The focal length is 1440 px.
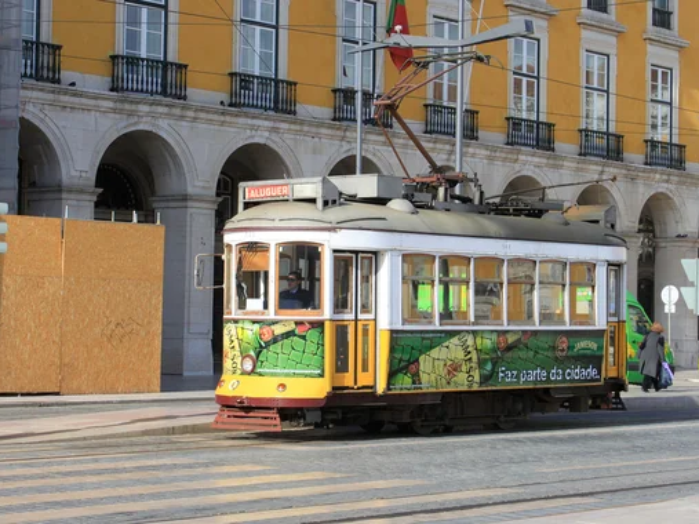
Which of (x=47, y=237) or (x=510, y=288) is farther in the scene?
(x=47, y=237)

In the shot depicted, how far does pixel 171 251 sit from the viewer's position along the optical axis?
1386 inches

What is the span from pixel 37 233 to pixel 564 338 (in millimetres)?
10937

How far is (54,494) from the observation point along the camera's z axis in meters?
13.1

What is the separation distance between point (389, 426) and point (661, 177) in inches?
1098

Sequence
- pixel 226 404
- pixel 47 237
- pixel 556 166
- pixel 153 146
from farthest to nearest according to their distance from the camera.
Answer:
pixel 556 166, pixel 153 146, pixel 47 237, pixel 226 404

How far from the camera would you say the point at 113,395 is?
93.0 feet

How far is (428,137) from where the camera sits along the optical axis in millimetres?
39776

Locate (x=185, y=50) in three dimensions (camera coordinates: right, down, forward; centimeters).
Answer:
(-394, -508, 3460)

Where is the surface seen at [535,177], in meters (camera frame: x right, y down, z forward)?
(5.58, -2.54, 43.21)

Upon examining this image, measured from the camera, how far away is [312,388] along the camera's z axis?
1852 cm

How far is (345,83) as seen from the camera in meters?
38.3

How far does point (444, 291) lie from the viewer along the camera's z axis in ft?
66.0

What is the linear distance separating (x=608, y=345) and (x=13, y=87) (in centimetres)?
1331

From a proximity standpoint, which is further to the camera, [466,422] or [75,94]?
[75,94]

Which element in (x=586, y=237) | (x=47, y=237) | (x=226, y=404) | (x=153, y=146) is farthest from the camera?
(x=153, y=146)

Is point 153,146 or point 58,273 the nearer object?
point 58,273

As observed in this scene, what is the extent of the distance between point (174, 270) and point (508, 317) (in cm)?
1568

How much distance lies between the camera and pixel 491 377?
2081 centimetres

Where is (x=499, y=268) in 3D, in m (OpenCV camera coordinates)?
(2.18, 0.09, 20.90)

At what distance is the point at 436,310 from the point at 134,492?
7.50 metres

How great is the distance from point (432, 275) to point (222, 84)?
16699mm

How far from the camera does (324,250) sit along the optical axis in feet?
61.6
